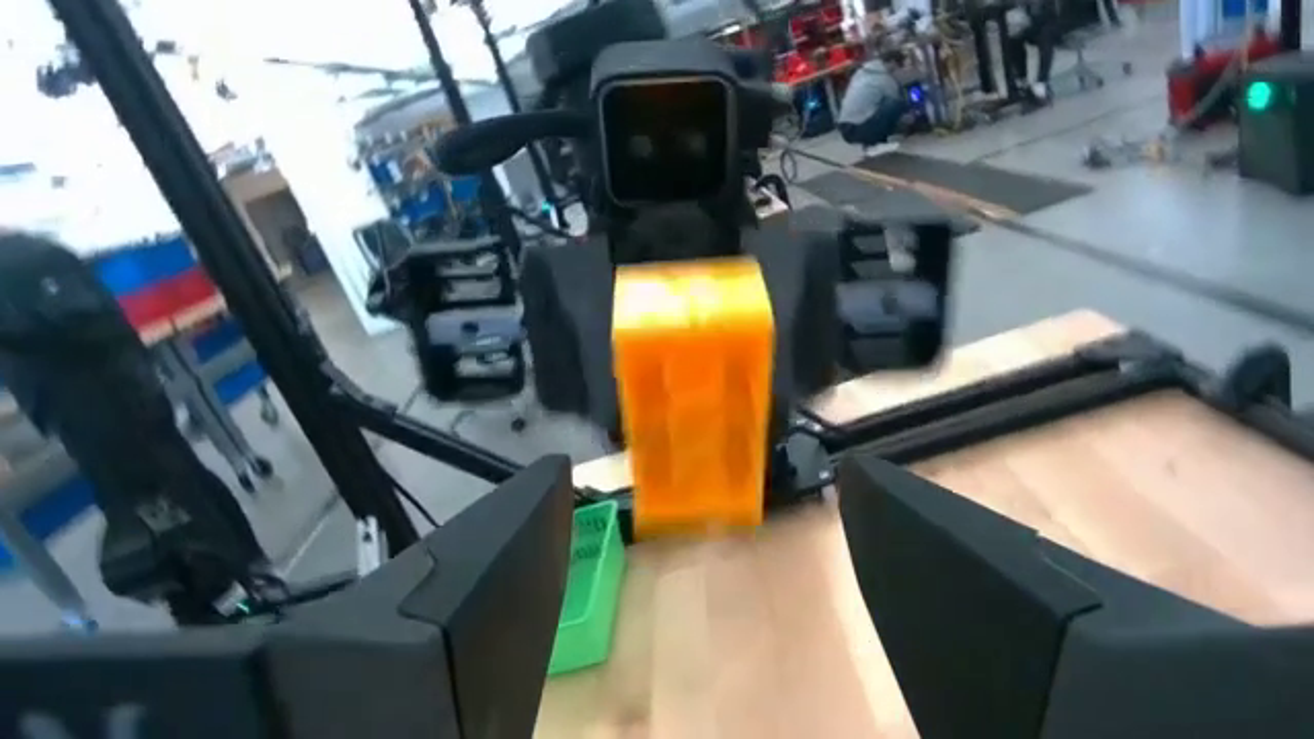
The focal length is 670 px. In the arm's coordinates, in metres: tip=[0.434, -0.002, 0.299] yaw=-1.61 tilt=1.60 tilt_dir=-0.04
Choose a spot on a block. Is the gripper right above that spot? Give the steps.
Block: at (694, 395)
Where the gripper would land: below the image
Offset right in the image ~ 0.000 m
Offset up in the image ~ 0.019 m
Image right, in the arm's axes = (cos(yaw), sin(yaw)) = (cos(-1.61), sin(-1.61)) = (-0.039, -0.999)
Image up, in the arm's axes = (-sin(yaw), cos(yaw)) = (0.999, -0.039)
Move = offset right * image right + offset up * image up = 0.000 * (-0.039, -0.999) + 0.019 * (0.999, -0.039) = (0.019, -0.001) m
Goal = tip + move = (0.434, -0.002) + (0.019, -0.001) = (0.453, -0.003) m
Length of the move = sqrt(0.019**2 + (-0.001)**2) = 0.019 m
Lined up (within 0.02 m)? 0.019 < 0.02, so yes
